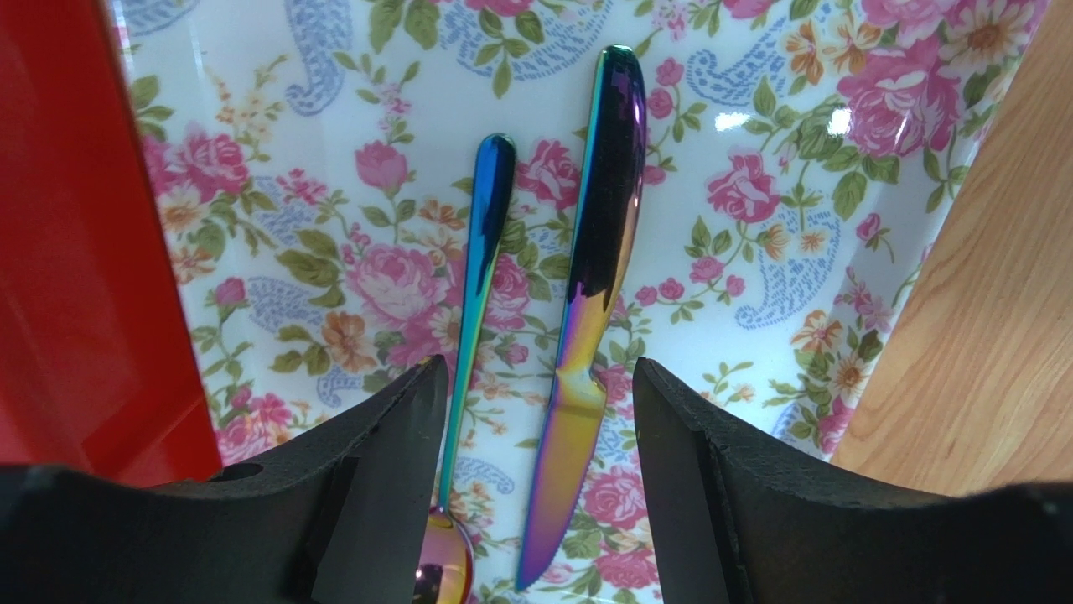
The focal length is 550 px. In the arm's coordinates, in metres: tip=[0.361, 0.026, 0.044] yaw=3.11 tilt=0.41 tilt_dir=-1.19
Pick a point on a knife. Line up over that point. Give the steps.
Knife: at (593, 290)
Where the gripper would land: (556, 328)
Gap right in the picture ≈ 0.010 m
Gap up in the picture ≈ 0.016 m
Picture right, in the arm's axes = (cos(yaw), sin(yaw)) = (cos(3.11), sin(3.11)) = (-1.000, 0.032)
Picture up, in the arm's axes = (-sin(yaw), cos(yaw)) = (-0.032, -1.000)
Move = gap right × picture right + gap up × picture up = 0.010 × (-1.000, 0.032) + 0.016 × (-0.032, -1.000) = (-0.011, -0.016) m
Goal = tip + move = (0.361, 0.026) + (-0.011, -0.016) = (0.350, 0.010) m
Distance to move = √((-0.011)² + (-0.016)²) = 0.019 m
Already lined up (within 0.02 m)? 0.019 < 0.02, so yes
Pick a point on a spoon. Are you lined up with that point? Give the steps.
Spoon: at (476, 302)
Where the gripper would land: (556, 328)
Gap right in the picture ≈ -0.026 m
Gap up in the picture ≈ 0.007 m
Picture right, in the arm's axes = (cos(yaw), sin(yaw)) = (cos(3.11), sin(3.11)) = (-1.000, 0.032)
Picture up, in the arm's axes = (-sin(yaw), cos(yaw)) = (-0.032, -1.000)
Move = gap right × picture right + gap up × picture up = -0.026 × (-1.000, 0.032) + 0.007 × (-0.032, -1.000) = (0.026, -0.008) m
Goal = tip + move = (0.361, 0.026) + (0.026, -0.008) = (0.387, 0.018) m
Distance to move = √(0.026² + (-0.008)²) = 0.027 m
Lined up (within 0.02 m)? 0.027 ≥ 0.02, so no
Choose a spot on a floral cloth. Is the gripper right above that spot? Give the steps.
Floral cloth: at (806, 164)
Where the gripper would land: (556, 328)
Gap right in the picture ≈ 0.064 m
Gap up in the picture ≈ 0.054 m
Picture right, in the arm's axes = (cos(yaw), sin(yaw)) = (cos(3.11), sin(3.11)) = (-1.000, 0.032)
Picture up, in the arm's axes = (-sin(yaw), cos(yaw)) = (-0.032, -1.000)
Move = gap right × picture right + gap up × picture up = 0.064 × (-1.000, 0.032) + 0.054 × (-0.032, -1.000) = (-0.066, -0.052) m
Goal = tip + move = (0.361, 0.026) + (-0.066, -0.052) = (0.295, -0.026) m
Distance to move = √((-0.066)² + (-0.052)²) = 0.084 m
Lined up (within 0.02 m)? 0.084 ≥ 0.02, so no
